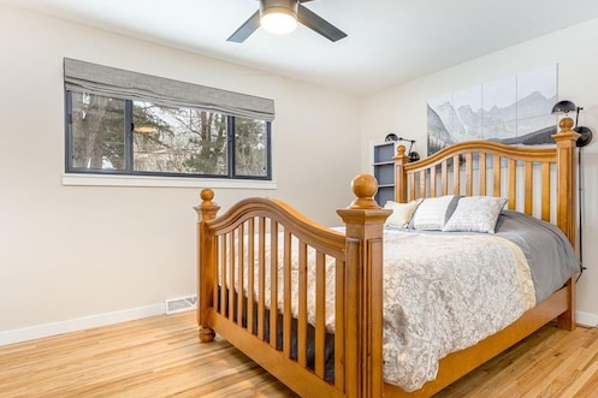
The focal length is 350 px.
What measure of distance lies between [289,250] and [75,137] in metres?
2.22

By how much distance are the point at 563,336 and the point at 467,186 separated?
136 centimetres

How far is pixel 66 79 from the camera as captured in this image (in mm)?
2724

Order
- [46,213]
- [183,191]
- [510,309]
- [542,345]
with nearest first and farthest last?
[510,309] < [542,345] < [46,213] < [183,191]

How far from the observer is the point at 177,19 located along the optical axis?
2693mm

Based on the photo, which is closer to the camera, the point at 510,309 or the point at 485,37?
the point at 510,309

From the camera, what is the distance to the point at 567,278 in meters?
2.34

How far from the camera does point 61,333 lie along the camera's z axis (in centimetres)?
268

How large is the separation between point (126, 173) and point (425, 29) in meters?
2.74

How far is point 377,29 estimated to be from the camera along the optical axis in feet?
9.08

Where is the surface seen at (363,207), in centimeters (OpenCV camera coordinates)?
(24, 3, 124)

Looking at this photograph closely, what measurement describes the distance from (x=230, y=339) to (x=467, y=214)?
6.20 ft

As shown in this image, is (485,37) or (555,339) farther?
(485,37)

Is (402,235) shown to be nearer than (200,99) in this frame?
Yes

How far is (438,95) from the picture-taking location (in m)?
3.61

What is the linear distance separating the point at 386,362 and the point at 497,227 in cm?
173

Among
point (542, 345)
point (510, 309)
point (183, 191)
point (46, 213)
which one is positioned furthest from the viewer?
point (183, 191)

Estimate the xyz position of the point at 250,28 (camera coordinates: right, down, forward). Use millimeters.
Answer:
(-301, -1086, 2230)

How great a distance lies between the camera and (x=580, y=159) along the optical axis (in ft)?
8.56

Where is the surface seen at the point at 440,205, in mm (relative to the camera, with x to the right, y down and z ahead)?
(1179, 51, 2815)

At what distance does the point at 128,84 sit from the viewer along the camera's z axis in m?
2.95

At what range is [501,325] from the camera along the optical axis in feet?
5.54

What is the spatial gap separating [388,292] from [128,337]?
2118mm
